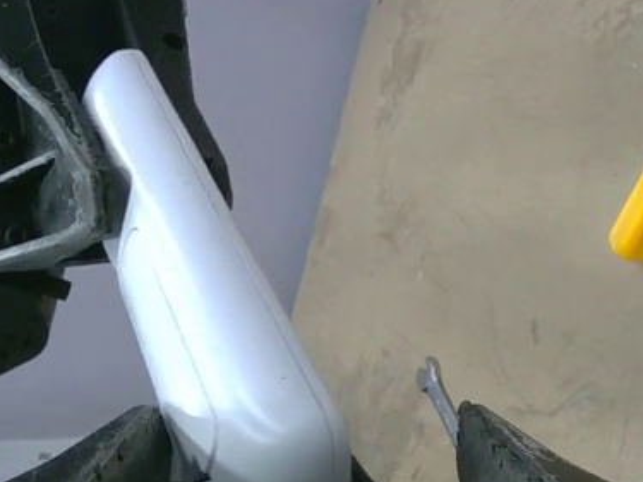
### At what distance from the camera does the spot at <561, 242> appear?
Approx. 36.2 cm

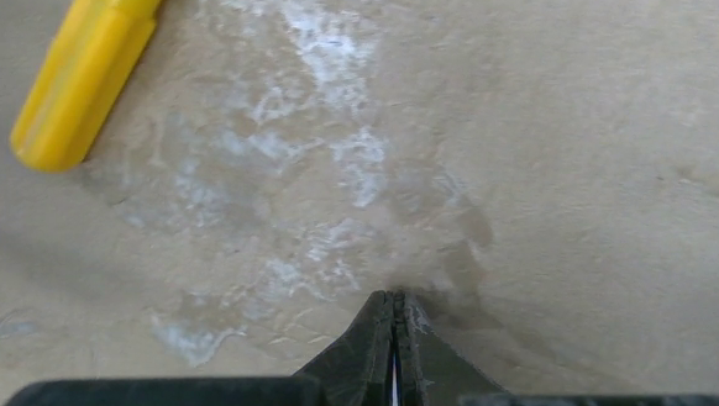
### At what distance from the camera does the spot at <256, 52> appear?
Approx. 15.0 cm

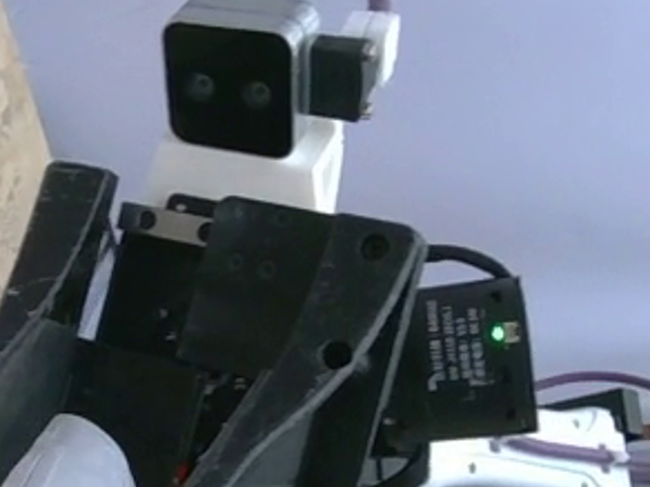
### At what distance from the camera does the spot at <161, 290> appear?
Approx. 28.8 cm

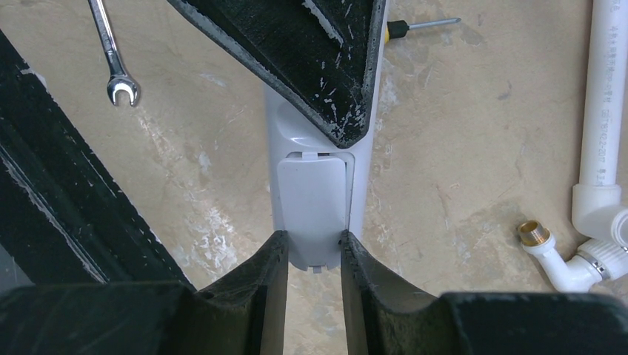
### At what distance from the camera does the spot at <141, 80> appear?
Approx. 26.5 cm

